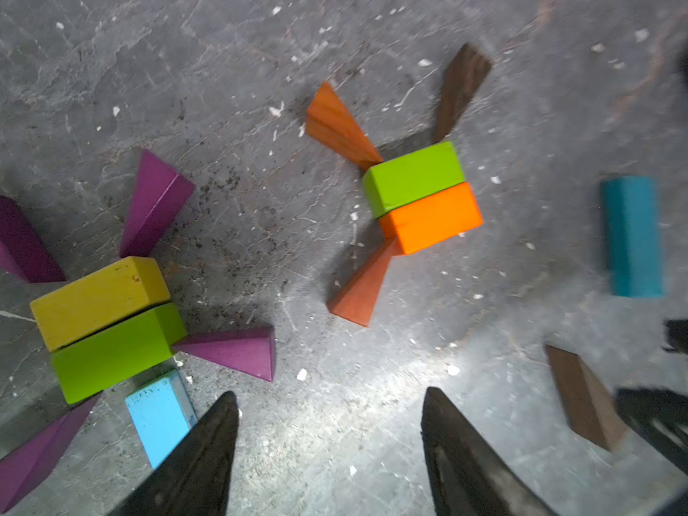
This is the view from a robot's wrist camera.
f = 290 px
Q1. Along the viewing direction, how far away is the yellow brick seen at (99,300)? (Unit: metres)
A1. It's 0.17 m away.

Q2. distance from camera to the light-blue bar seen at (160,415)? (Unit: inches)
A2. 7 in or so.

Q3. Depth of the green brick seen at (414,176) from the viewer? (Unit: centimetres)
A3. The camera is 19 cm from the green brick seen at (414,176).

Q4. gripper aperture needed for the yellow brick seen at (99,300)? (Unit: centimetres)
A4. Looks like 3 cm.

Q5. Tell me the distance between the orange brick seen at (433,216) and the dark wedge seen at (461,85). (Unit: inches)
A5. Estimated: 4 in.

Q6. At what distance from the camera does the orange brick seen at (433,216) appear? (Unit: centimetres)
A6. I'd estimate 19 cm.

